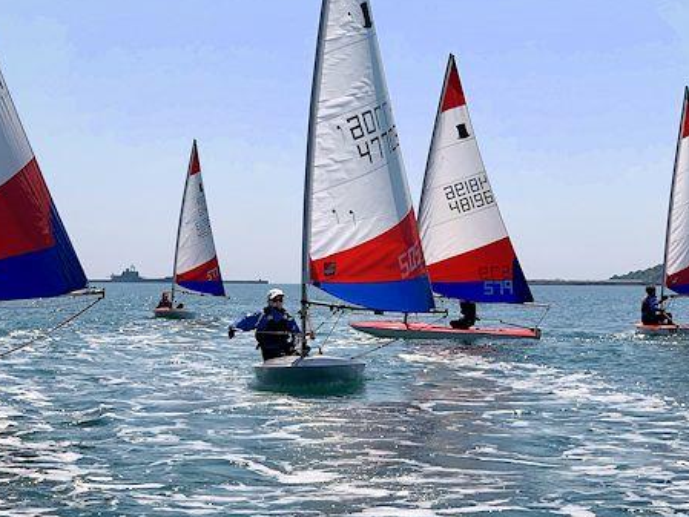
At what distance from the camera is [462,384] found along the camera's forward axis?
25.7 m

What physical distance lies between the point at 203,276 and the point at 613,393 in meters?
40.8

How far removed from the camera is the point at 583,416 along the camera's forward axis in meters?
20.2

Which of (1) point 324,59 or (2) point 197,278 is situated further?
(2) point 197,278

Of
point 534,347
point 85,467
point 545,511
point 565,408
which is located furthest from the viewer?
point 534,347

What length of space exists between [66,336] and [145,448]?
3442 centimetres

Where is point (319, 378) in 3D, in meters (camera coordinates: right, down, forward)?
(-0.57, 2.72, 21.91)

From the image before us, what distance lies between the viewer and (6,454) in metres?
15.0

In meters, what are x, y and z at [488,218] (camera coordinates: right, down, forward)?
(5.89, -1.65, 39.30)

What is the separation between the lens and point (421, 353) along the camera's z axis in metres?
35.3

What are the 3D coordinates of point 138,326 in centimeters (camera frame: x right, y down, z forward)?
(-1274, 417, 5884)

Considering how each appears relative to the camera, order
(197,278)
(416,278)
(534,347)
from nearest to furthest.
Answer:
1. (416,278)
2. (534,347)
3. (197,278)

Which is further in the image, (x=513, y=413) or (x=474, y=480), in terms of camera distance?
(x=513, y=413)

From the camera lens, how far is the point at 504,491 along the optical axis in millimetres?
13055

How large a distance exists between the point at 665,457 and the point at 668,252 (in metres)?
35.0

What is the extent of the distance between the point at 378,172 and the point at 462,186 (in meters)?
13.8

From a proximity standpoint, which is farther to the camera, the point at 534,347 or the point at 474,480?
the point at 534,347

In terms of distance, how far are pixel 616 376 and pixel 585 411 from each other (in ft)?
27.2

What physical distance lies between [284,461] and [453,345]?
24.6 m

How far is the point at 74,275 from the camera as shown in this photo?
18.9 m

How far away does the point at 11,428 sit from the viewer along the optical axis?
696 inches

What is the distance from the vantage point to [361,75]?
2474 cm

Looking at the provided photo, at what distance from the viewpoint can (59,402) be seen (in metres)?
21.9
